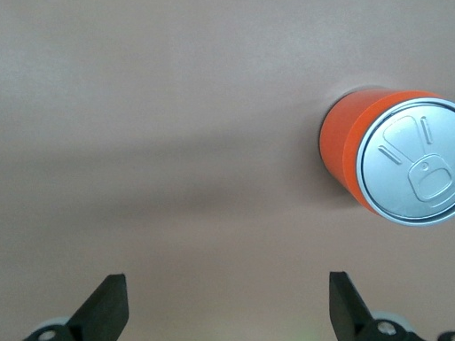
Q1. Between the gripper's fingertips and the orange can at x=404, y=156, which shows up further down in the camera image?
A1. the gripper's fingertips

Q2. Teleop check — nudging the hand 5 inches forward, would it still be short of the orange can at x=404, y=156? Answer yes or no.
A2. yes

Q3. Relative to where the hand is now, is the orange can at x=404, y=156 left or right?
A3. right

